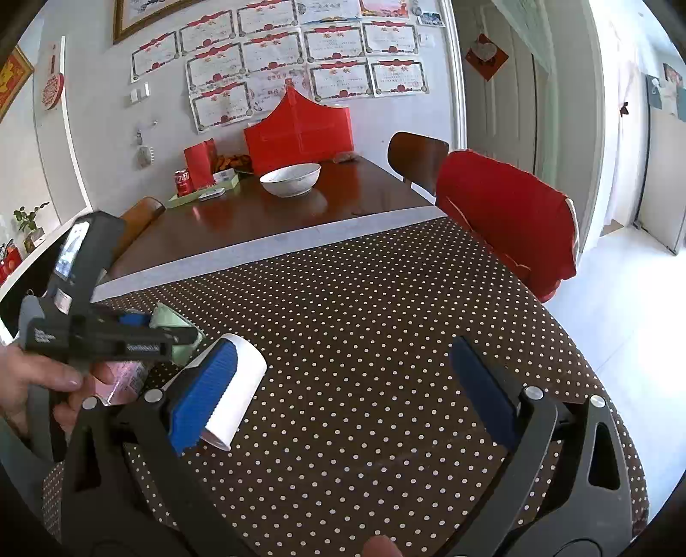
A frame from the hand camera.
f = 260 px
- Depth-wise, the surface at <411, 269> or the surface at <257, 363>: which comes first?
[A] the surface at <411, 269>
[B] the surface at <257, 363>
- B
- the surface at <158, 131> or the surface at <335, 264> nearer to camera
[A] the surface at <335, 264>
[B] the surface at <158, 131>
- A
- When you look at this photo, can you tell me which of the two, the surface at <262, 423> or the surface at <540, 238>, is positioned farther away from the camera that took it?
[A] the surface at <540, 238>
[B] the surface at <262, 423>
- A
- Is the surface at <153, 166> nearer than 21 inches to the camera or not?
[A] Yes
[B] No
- B
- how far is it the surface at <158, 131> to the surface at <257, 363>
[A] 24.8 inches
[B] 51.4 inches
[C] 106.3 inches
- B
